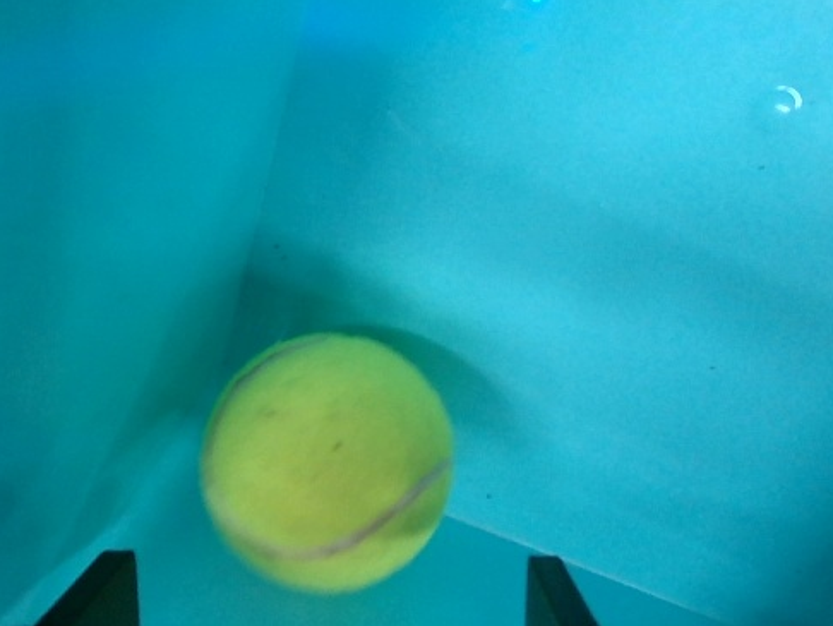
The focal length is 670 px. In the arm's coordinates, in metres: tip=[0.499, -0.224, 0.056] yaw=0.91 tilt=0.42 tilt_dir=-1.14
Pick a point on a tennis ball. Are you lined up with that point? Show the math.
Tennis ball: at (329, 436)
Going straight down, the gripper lands at: (342, 554)
Error right in the picture ≈ -0.005 m
Error up in the picture ≈ 0.029 m
Picture right, in the arm's axes = (cos(yaw), sin(yaw)) = (cos(0.91), sin(0.91)) = (0.614, 0.790)
Picture up, in the arm's axes = (-sin(yaw), cos(yaw)) = (-0.790, 0.614)
Move = error right · picture right + error up · picture up = -0.005 · (0.614, 0.790) + 0.029 · (-0.790, 0.614) = (-0.026, 0.014) m
New position = tip + move = (0.499, -0.224) + (-0.026, 0.014) = (0.473, -0.210) m
Length of the move = √((-0.026)² + 0.014²) = 0.030 m
Lined up (within 0.02 m)? 0.030 ≥ 0.02, so no
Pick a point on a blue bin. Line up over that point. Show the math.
Blue bin: at (595, 162)
Going straight down, the gripper lands at: (342, 554)
Error right in the picture ≈ 0.054 m
Error up in the picture ≈ 0.088 m
Picture right, in the arm's axes = (cos(yaw), sin(yaw)) = (cos(0.91), sin(0.91)) = (0.614, 0.790)
Picture up, in the arm's axes = (-sin(yaw), cos(yaw)) = (-0.790, 0.614)
Move = error right · picture right + error up · picture up = 0.054 · (0.614, 0.790) + 0.088 · (-0.790, 0.614) = (-0.036, 0.097) m
New position = tip + move = (0.499, -0.224) + (-0.036, 0.097) = (0.463, -0.127) m
Length of the move = √((-0.036)² + 0.097²) = 0.103 m
Lined up already (within 0.02 m)? 0.103 ≥ 0.02, so no
